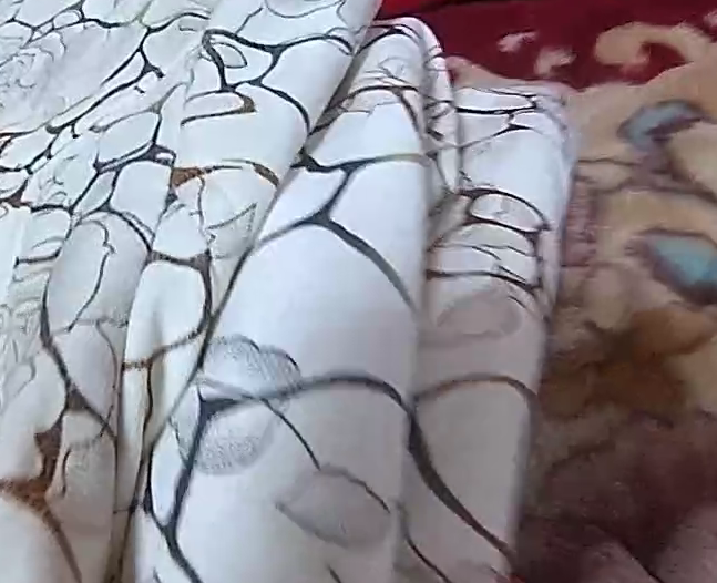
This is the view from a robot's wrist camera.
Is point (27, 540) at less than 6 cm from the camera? nope
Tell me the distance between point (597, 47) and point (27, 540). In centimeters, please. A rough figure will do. They're about 35 cm apart.
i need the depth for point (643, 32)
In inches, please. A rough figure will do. Depth: 13 in.
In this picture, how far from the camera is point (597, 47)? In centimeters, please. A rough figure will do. The camera is 34 cm from point (597, 47).
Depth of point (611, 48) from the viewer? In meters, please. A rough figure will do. Around 0.33 m.
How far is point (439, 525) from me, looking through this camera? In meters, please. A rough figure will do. It's about 0.09 m away.
